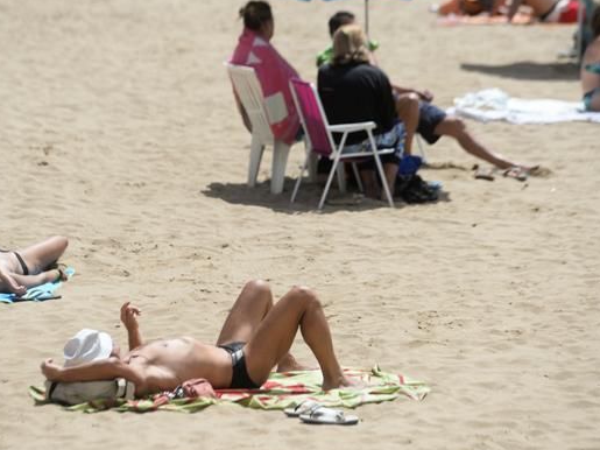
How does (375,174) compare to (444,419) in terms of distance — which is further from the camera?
(375,174)

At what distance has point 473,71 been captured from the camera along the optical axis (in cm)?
2747

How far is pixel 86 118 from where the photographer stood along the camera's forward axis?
2303 cm

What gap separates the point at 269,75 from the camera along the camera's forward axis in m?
18.8

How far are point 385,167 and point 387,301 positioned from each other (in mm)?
4278

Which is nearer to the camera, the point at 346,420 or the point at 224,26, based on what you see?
the point at 346,420

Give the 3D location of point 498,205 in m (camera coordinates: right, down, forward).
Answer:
(1.33, -0.13, 18.70)

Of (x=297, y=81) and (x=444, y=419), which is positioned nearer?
(x=444, y=419)

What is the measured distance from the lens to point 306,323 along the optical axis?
11.7 meters

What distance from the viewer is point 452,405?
37.6 ft

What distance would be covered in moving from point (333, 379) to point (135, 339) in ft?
3.02

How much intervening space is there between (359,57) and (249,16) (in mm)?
891

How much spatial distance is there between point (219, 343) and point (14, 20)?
18.0m

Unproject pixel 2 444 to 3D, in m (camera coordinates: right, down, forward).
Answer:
(-1.14, 0.84, 10.63)

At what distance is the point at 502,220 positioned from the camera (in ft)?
58.8

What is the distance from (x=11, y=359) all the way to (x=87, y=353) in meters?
1.52

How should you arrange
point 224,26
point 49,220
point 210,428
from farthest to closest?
1. point 224,26
2. point 49,220
3. point 210,428

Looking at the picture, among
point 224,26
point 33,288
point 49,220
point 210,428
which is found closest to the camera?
point 210,428

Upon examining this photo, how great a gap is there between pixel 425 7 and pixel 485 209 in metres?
16.6

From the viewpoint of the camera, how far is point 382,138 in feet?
60.8

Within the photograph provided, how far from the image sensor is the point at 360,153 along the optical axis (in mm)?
18539

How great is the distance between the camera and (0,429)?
10.9 metres

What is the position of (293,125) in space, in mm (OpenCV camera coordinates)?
(-48, -684, 19015)
